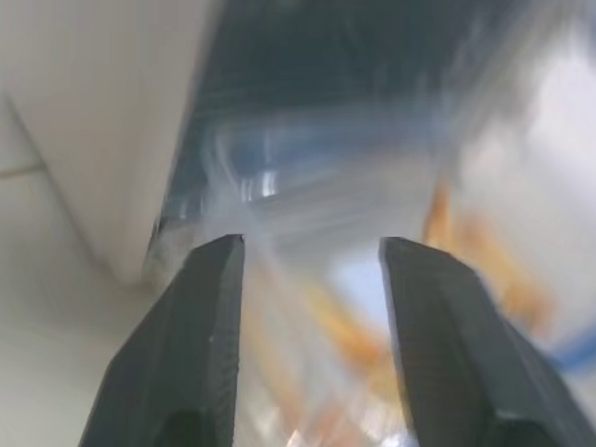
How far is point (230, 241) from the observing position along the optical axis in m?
0.09

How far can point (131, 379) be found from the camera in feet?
0.20

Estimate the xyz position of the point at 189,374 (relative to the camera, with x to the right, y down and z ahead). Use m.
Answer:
(-0.013, 0.018, 0.060)

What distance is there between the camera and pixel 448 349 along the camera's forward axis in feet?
0.22

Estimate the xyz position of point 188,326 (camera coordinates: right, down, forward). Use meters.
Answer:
(-0.014, 0.013, 0.067)

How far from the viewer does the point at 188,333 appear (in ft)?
0.21

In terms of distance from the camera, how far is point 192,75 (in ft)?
0.52

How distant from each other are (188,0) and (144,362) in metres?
0.11

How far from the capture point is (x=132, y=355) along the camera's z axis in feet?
0.21

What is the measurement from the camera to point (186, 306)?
70 mm

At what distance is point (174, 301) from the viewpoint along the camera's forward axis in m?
0.07

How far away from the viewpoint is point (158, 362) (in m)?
0.06

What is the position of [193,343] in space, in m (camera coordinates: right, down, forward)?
(-0.013, 0.015, 0.064)

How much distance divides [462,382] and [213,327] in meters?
0.03
